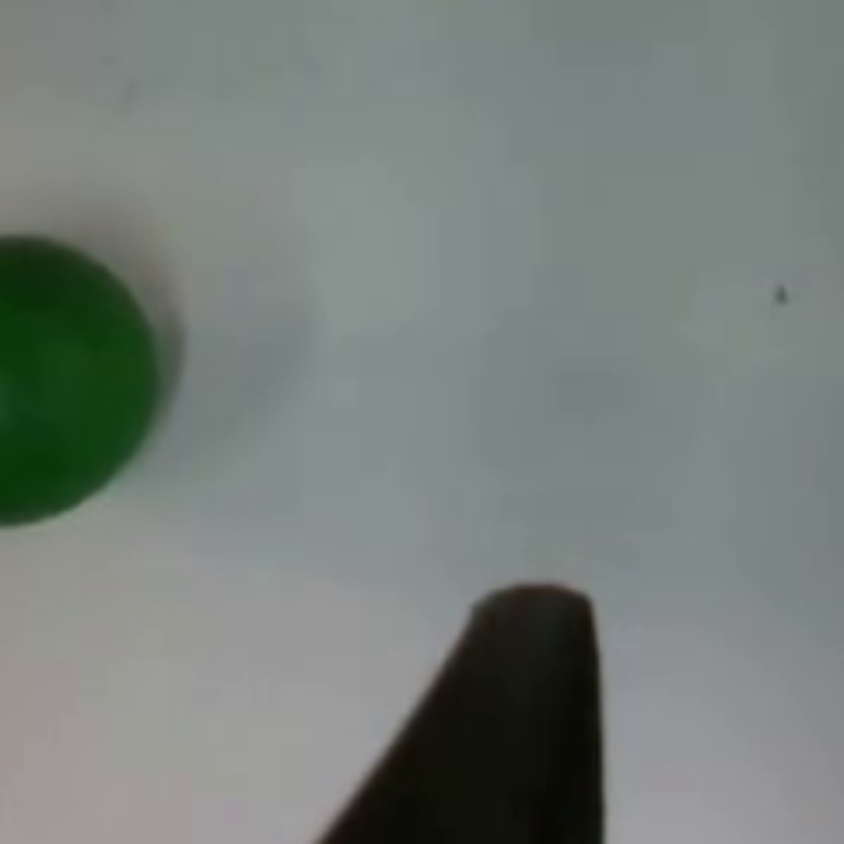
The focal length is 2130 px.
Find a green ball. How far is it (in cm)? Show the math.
Position in the image: (8, 386)
Edge pixels: (5, 239), (5, 523)
Size in the image = 523 - 239 = 284 px
True size ≈ 4.3 cm
Distance from the camera = focal length × true size / size in the image = 2130 × 4.3 / 284 = 32.2 cm
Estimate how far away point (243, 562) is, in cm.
34.5
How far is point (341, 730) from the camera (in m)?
0.339
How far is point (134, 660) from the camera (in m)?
0.342
